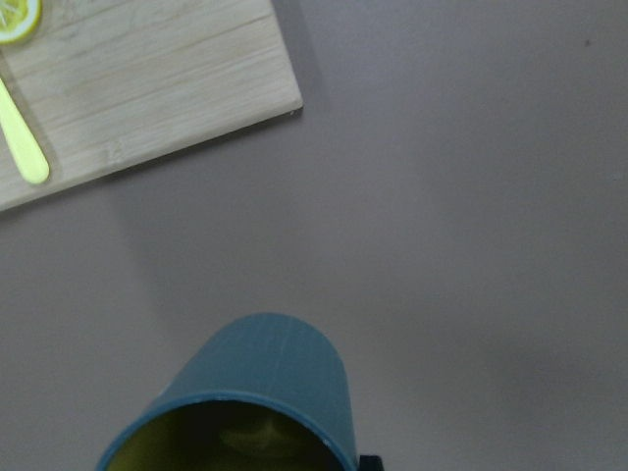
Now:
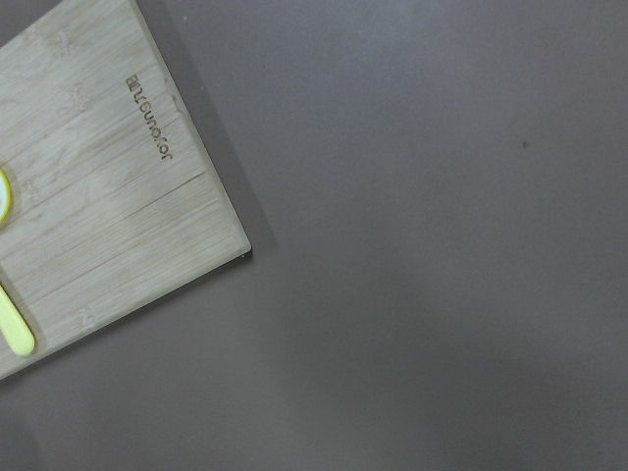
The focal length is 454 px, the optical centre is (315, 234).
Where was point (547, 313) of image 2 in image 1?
[575, 202]
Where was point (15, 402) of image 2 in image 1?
[9, 240]
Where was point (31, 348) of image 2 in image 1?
[45, 177]
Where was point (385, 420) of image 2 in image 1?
[408, 288]
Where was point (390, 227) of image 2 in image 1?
[446, 103]
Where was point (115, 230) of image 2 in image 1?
[160, 62]
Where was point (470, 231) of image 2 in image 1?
[521, 117]
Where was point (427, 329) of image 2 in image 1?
[464, 205]
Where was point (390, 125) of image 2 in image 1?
[463, 1]
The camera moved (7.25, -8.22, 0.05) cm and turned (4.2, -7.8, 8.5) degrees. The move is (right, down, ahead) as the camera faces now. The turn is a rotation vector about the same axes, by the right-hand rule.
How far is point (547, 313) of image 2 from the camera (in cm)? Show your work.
Same point in image 1: (575, 202)
Lens distortion: small
Without the rotation = (575, 202) rotated by (-4.2, 7.8, -8.5) degrees = (656, 188)
Parallax in y = 188 - 313 = -125 px
Pixels from centre = 188 - 234 = -46 px
Depth = (focal length * move down - pixels from centre * move ahead) / parallax = (454 * (-8.22) - (-46) * 0.05) / (-125) = (-3731.88 - (-2.3)) / (-125) = -3729.58 / (-125) = 29.8 cm
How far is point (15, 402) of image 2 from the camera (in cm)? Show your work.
Same point in image 1: (9, 240)
Lens distortion: small
Without the rotation = (9, 240) rotated by (-4.2, 7.8, -8.5) degrees = (96, 309)
Parallax in y = 309 - 402 = -93 px
Pixels from centre = 309 - 234 = 75 px
Depth = (focal length * move down - pixels from centre * move ahead) / parallax = (454 * (-8.22) - 75 * 0.05) / (-93) = (-3731.88 - 3.75) / (-93) = -3735.63 / (-93) = 40.2 cm
